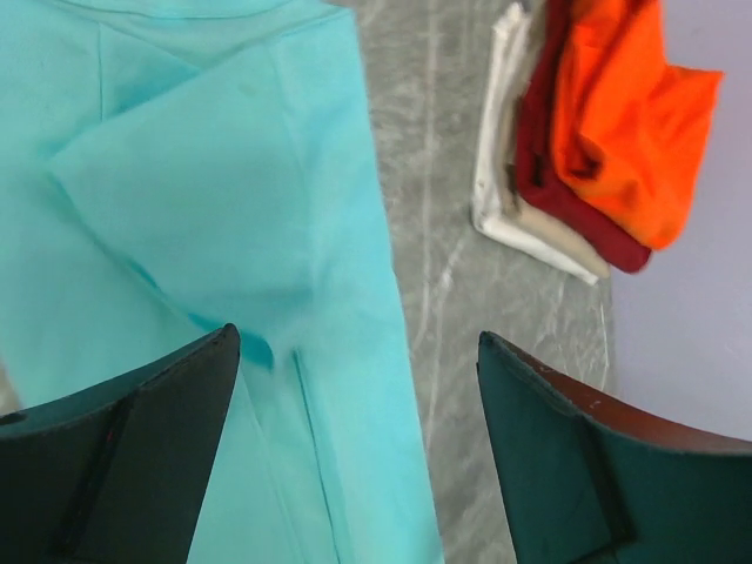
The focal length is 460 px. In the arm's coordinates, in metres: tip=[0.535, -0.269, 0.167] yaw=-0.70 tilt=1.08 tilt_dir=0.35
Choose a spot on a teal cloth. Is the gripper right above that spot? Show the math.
Teal cloth: at (189, 179)
Going straight down, the gripper lands at: (184, 313)
Offset right in the picture ≈ 0.002 m
Offset up in the picture ≈ 0.076 m
Picture right, in the arm's axes = (cos(yaw), sin(yaw)) = (cos(-0.70), sin(-0.70)) = (0.765, -0.644)
Picture up, in the arm's axes = (-sin(yaw), cos(yaw)) = (0.644, 0.765)
Move = offset right × picture right + offset up × picture up = 0.002 × (0.765, -0.644) + 0.076 × (0.644, 0.765) = (0.050, 0.057) m
New position = tip + move = (0.535, -0.269) + (0.050, 0.057) = (0.585, -0.212) m
Distance to move = √(0.050² + 0.057²) = 0.076 m
Lined up (within 0.02 m)? 0.076 ≥ 0.02, so no
